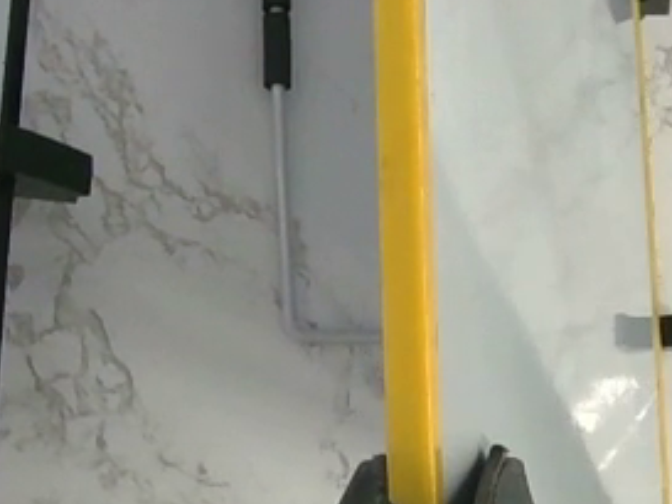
further back: the spot at column 592, row 448 or the spot at column 651, row 129 ... spot at column 651, row 129
which farther the spot at column 466, row 429 vs the spot at column 116, row 266 ... spot at column 116, row 266
the spot at column 116, row 266–the spot at column 592, row 448 distance (mm) ... 166
distance from camera to the spot at column 276, row 129 (mm) ... 356
distance from camera to the spot at column 461, row 320 (mm) ... 144
the spot at column 439, row 126 distance from lens (mm) ... 143
range the spot at column 439, row 126 to the spot at column 276, row 129 (mm) ... 218
